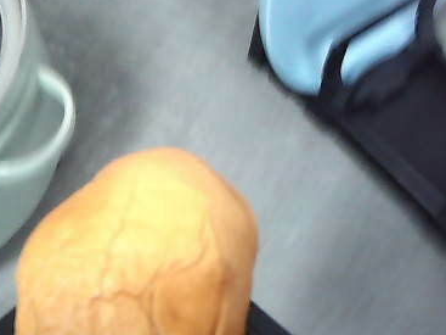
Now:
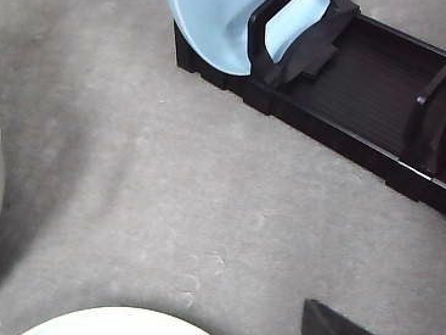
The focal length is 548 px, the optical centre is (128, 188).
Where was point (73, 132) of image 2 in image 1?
[132, 104]
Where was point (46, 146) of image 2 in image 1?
[104, 113]
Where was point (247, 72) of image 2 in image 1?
[315, 91]
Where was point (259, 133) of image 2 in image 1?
[311, 150]
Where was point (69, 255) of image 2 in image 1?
hidden
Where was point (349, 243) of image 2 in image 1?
[369, 279]
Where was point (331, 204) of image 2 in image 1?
[362, 237]
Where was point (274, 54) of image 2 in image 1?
[346, 75]
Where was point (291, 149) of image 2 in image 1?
[337, 173]
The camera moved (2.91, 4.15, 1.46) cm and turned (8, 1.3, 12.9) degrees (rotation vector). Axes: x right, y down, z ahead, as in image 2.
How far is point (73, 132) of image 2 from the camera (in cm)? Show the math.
Same point in image 1: (132, 104)
Lens distortion: small
With the camera's turn undone = (132, 104) rotated by (-8, -1.3, -12.9) degrees = (110, 183)
Parallax in y = 183 − 132 = 51 px
Pixels from centre = 183 − 188 = -5 px
Depth = (focal length × move down − pixels from centre × move ahead) ÷ parallax = (548 × 4.15 − (-5) × 1.46) ÷ 51 = (2274.2 − (-7.3)) ÷ 51 = 2281.5 ÷ 51 = 44.7 cm
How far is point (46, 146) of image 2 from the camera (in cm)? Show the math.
Same point in image 1: (104, 113)
Lens distortion: small
With the camera's turn undone = (104, 113) rotated by (-8, -1.3, -12.9) degrees = (84, 198)
Parallax in y = 198 − 146 = 52 px
Pixels from centre = 198 − 188 = 10 px
Depth = (focal length × move down − pixels from centre × move ahead) ÷ parallax = (548 × 4.15 − 10 × 1.46) ÷ 52 = (2274.2 − 14.6) ÷ 52 = 2259.6 ÷ 52 = 43.5 cm
